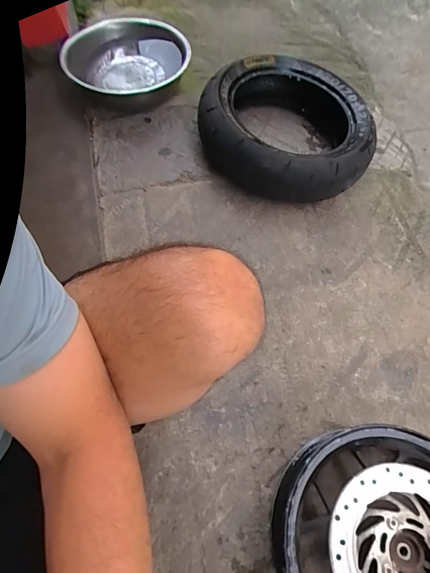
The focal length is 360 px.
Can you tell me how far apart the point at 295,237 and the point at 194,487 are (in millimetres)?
590

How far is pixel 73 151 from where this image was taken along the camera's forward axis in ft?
3.299

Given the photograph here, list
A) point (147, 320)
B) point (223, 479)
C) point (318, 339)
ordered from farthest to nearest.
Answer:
1. point (318, 339)
2. point (223, 479)
3. point (147, 320)

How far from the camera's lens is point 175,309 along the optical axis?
253mm

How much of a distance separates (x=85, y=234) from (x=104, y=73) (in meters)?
0.583

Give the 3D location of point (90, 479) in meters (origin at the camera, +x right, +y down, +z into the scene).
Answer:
(-0.086, 0.135, 0.248)

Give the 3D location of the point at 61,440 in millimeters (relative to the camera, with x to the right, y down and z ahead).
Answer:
(-112, 112, 259)

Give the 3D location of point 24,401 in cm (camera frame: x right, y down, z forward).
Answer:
(-13.3, 8.0, 24.9)

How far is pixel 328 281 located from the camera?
0.833 m

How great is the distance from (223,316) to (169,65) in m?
1.052

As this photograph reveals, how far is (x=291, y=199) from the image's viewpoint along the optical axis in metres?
0.922

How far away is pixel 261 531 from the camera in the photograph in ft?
1.969

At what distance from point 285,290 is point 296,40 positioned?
1.074 meters

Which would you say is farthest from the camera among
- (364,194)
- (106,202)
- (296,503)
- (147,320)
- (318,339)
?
(364,194)

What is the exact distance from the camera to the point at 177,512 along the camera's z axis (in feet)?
1.981

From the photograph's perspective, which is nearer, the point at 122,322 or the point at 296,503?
the point at 122,322

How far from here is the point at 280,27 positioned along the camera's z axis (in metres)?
1.278

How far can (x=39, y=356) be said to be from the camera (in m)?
0.238

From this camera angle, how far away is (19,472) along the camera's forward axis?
0.386 metres

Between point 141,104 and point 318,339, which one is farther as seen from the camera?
point 141,104

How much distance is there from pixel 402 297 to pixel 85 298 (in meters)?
0.788

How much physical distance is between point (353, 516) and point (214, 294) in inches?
17.12

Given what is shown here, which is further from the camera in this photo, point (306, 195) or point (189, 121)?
point (189, 121)
